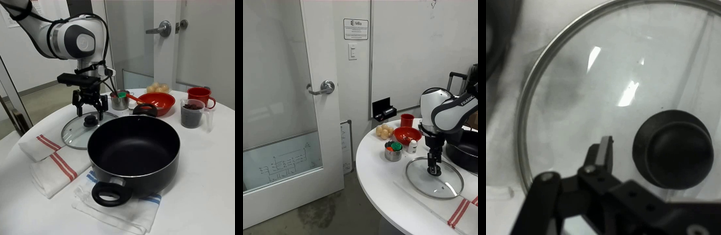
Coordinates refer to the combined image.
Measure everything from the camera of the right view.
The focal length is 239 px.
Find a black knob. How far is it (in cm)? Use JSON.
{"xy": [680, 156], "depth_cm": 17.3}
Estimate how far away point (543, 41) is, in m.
0.198
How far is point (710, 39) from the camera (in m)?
0.207
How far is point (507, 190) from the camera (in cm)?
20.6
